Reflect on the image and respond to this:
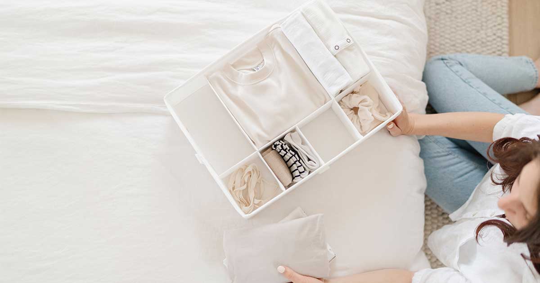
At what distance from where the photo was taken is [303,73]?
0.90m

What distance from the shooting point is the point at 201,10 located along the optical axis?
998 millimetres

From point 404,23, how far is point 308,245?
64cm

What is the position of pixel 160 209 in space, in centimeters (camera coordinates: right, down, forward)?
(-27, 17, 94)

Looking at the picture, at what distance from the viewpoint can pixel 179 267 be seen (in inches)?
36.6

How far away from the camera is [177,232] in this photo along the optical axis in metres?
0.94

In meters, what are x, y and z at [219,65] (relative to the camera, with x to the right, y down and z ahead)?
(-0.12, -0.18, 0.90)

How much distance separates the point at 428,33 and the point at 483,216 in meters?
0.72

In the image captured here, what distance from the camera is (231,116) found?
93 centimetres

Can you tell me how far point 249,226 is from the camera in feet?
3.09

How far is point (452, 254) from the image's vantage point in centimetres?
98

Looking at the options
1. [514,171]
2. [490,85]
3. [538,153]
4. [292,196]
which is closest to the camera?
[538,153]

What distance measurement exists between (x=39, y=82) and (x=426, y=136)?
1057 mm

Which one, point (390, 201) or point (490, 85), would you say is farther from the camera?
point (490, 85)

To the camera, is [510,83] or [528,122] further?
[510,83]

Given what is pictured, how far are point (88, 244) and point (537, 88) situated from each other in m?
1.50

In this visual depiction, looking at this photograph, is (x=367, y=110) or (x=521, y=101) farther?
(x=521, y=101)

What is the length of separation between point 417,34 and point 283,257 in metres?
0.71

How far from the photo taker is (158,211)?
94 centimetres

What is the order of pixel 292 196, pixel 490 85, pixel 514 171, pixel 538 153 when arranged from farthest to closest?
pixel 490 85 → pixel 292 196 → pixel 514 171 → pixel 538 153

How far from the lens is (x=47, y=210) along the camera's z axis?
0.92 metres

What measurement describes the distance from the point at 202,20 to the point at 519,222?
844 mm

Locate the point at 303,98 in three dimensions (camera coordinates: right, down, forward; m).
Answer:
(0.08, -0.10, 0.89)
